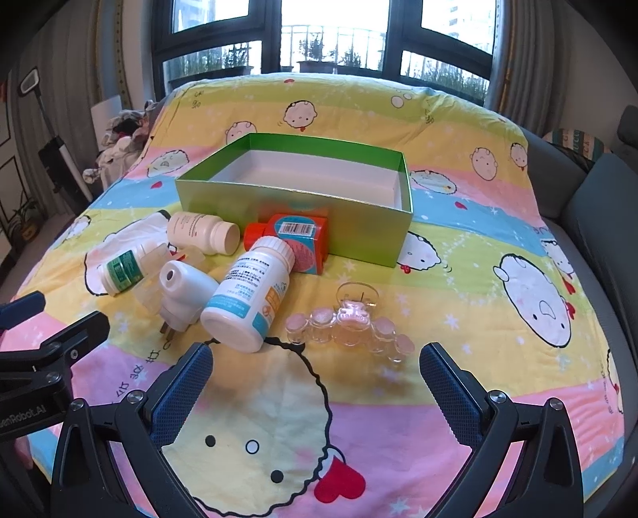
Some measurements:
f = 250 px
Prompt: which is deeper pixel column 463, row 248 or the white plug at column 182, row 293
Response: Pixel column 463, row 248.

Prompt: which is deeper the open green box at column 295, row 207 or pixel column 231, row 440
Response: The open green box at column 295, row 207.

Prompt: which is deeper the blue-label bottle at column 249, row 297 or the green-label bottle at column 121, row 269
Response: The green-label bottle.

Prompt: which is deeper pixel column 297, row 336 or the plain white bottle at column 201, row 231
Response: The plain white bottle at column 201, row 231.

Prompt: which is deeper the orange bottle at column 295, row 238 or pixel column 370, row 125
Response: Pixel column 370, row 125.

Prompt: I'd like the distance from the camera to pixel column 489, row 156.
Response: 43.5 centimeters.

